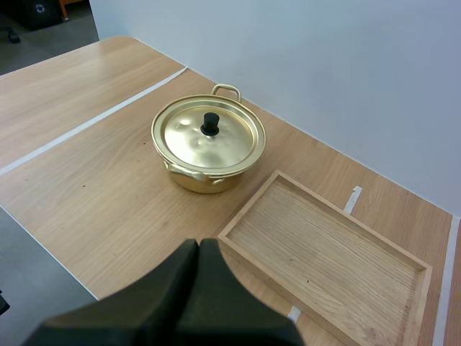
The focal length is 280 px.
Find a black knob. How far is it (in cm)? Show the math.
Pixel: (210, 129)
Endpoints: (209, 135), (210, 112)
Apparent span = √((210 − 209)² + (135 − 112)²) = 23 px
Physical span ≈ 3.2 cm
Distance = focal length × physical span ÷ apparent span = 280 × 3.2 ÷ 23 = 39.0 cm
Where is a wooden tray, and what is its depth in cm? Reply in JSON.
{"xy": [356, 282], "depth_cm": 37.3}
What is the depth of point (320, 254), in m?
0.392
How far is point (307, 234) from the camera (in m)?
0.410
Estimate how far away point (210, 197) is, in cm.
43.5
